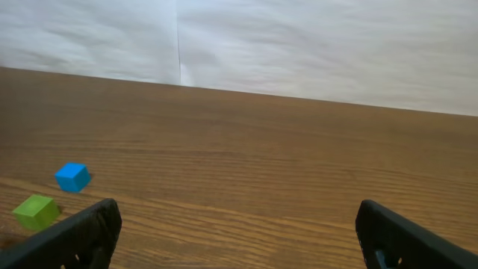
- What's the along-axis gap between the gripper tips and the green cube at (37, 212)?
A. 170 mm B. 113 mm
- B
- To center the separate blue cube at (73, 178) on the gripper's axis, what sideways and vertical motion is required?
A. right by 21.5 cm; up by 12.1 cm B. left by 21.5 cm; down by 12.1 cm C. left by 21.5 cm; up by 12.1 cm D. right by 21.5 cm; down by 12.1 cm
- B
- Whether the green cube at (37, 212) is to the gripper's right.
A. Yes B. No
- B
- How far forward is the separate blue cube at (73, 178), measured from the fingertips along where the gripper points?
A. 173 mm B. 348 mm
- A
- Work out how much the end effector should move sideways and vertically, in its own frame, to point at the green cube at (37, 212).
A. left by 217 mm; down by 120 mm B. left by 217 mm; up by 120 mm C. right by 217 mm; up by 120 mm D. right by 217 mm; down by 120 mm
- A
